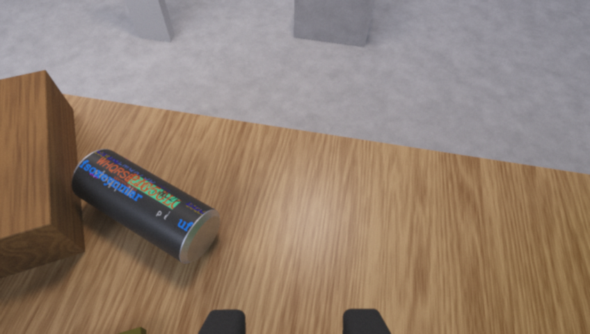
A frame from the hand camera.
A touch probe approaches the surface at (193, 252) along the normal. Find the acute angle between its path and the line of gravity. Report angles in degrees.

90 deg.

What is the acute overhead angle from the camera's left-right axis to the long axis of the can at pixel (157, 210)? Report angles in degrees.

30 deg.

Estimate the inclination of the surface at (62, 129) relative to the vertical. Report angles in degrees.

0 deg.

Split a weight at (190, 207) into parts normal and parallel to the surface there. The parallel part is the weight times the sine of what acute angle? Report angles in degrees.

25 deg.

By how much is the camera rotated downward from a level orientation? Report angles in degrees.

57 deg.

